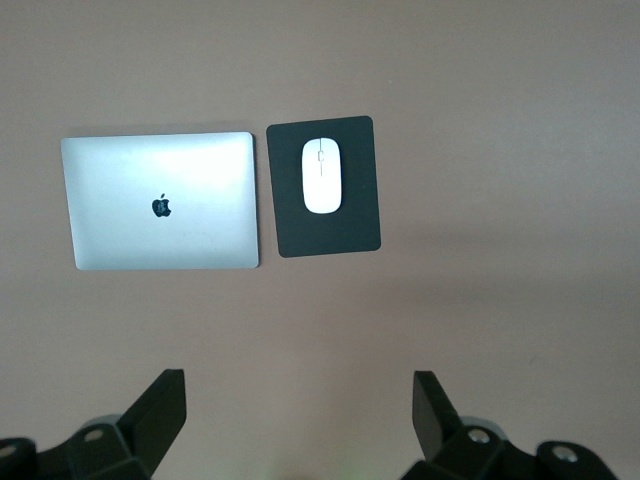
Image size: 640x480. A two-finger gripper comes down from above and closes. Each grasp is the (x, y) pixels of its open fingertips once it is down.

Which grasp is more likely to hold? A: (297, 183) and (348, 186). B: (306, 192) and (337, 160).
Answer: A

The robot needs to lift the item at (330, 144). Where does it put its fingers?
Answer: [[297, 178], [347, 174]]

